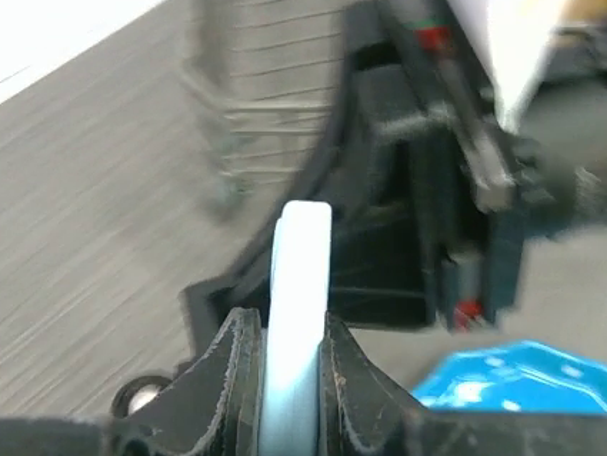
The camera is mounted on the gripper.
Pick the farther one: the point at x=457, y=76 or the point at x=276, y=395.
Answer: The point at x=457, y=76.
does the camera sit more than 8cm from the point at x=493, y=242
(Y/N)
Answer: Y.
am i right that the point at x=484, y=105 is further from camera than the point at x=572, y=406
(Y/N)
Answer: N.
